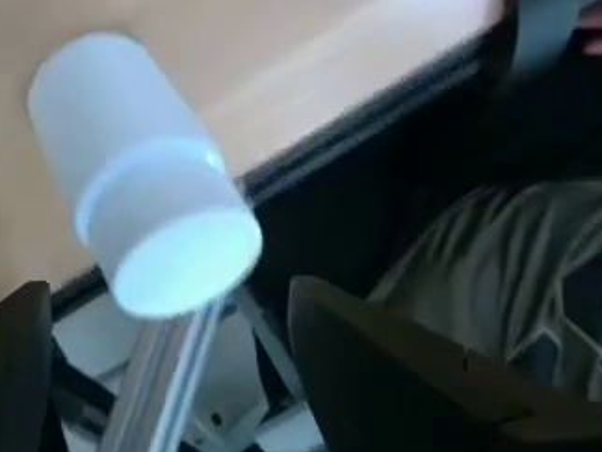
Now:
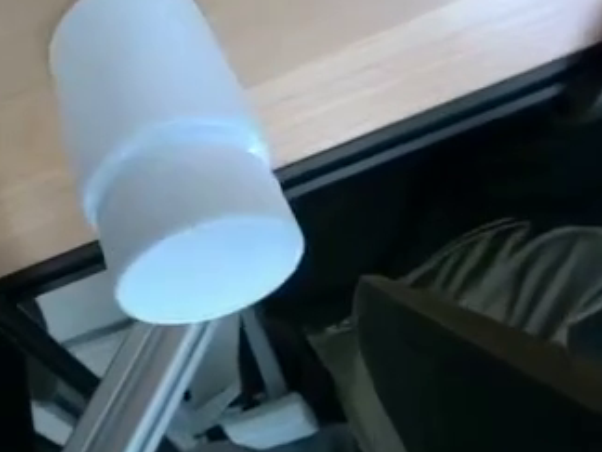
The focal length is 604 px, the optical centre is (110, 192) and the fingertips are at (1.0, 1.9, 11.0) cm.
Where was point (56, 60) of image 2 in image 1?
[34, 114]
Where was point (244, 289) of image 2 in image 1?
[219, 277]
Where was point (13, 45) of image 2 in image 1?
out of view
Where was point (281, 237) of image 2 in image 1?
[240, 225]
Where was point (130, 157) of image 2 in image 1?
[108, 181]
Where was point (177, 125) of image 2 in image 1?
[141, 150]
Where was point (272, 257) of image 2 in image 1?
[234, 243]
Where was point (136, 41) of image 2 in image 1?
[98, 88]
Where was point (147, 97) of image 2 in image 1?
[114, 132]
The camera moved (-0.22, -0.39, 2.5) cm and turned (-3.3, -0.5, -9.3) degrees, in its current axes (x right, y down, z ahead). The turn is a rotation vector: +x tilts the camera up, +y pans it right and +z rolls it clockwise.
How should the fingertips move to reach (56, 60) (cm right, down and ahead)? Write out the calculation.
Same point in image 1: (34, 114)
Lens distortion: small
Corrected for the turn = (34, 114) rotated by (3.3, 0.5, 9.3) degrees = (55, 68)
Shift in y = 68 - 60 = 8 px, too small to triangulate
Depth ≈ 15.3 cm
Right of the camera = (x - centre x) × depth / focal length = (56 - 110) × 15.3 / 604 = -1.4 cm
Down from the camera = (y - centre y) × depth / focal length = (60 - 192) × 15.3 / 604 = -3.3 cm
Offset = (right, down, depth) - fingertips = (-1.4, -3.3, 15.3) - (1.0, 1.9, 11.0) = (-2.4, -5.2, 4.3) cm
Is that point where the fingertips would close? no
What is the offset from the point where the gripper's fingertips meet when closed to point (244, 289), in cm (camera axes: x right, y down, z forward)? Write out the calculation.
Same point in image 1: (219, 277)
Lens distortion: small
Corrected for the turn = (219, 277) rotated by (3.3, 0.5, 9.3) degrees = (211, 259)
Shift in x = 211 - 244 = -33 px
Pixels from centre = 211 - 110 = 101 px
Depth = (focal length × move right - pixels from centre × move ahead) / shift = (604 × (-0.22) - 101 × 2.5) / (-33) = (-132.88 - 252.5) / (-33) = -385.38 / (-33) = 11.7 cm
Right of the camera = (x - centre x) × depth / focal length = (244 - 110) × 11.7 / 604 = 2.6 cm
Down from the camera = (y - centre y) × depth / focal length = (289 - 192) × 11.7 / 604 = 1.9 cm
Offset = (right, down, depth) - fingertips = (2.6, 1.9, 11.7) - (1.0, 1.9, 11.0) = (1.6, 0.0, 0.7) cm
Is that point where the fingertips would close? maybe
